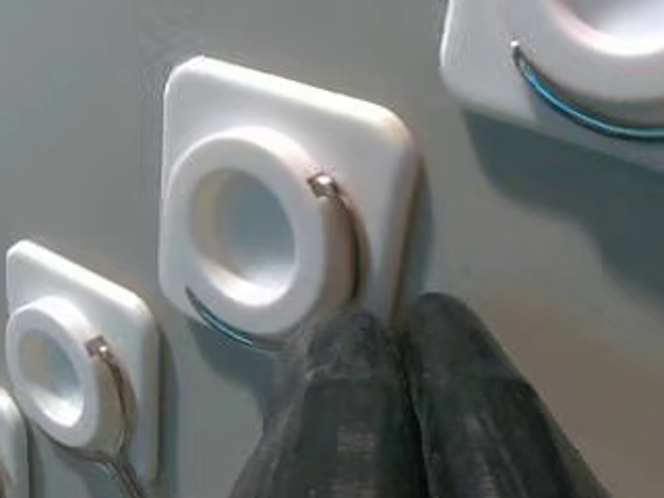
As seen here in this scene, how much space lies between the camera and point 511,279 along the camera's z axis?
0.102 meters

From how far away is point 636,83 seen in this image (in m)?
0.076

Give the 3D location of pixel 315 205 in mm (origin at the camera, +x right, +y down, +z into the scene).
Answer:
(-2, -6, 110)

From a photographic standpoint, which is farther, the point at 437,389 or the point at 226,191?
the point at 226,191

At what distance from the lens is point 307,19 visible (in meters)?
0.111

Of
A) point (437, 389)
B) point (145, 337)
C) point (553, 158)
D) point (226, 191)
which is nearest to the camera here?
point (437, 389)

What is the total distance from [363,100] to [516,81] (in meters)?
0.024

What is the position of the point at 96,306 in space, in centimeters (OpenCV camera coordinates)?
(-4.3, 1.1, 15.1)

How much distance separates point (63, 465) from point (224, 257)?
0.082 m

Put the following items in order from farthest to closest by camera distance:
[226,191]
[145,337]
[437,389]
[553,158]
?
[145,337] > [226,191] > [553,158] > [437,389]

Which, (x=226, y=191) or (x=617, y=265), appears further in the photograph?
(x=226, y=191)

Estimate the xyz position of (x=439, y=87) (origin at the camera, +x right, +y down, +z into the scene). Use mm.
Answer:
(13, -19, 101)

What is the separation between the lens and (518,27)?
84 millimetres

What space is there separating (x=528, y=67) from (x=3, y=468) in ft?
0.515

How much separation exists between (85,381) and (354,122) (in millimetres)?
76

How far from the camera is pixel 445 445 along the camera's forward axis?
6.8cm

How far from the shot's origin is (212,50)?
0.404ft

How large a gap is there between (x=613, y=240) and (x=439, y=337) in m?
0.024

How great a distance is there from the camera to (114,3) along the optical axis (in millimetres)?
135

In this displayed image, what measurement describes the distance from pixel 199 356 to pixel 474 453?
83 mm

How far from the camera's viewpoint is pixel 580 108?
0.280 feet

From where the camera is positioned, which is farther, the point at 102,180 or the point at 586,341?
the point at 102,180

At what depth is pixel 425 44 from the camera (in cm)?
10.1
